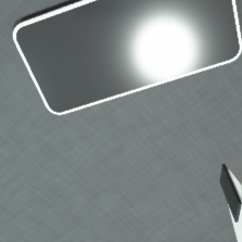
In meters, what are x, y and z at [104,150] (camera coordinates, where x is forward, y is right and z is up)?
(0.286, -0.013, -0.024)

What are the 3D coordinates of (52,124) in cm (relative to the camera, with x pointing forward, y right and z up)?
(27.5, -5.3, -0.3)

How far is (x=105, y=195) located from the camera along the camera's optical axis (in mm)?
309

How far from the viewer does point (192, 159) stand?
11.45 inches

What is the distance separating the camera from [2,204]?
1.026ft

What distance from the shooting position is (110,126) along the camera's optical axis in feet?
0.906

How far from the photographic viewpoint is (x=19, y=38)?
236 millimetres

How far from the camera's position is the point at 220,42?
23.8 centimetres

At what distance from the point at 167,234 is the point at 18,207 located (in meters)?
0.141

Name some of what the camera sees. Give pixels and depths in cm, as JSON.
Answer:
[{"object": "phone", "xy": [134, 36], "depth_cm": 23.6}]

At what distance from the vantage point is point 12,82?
10.21 inches

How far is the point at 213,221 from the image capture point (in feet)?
1.061
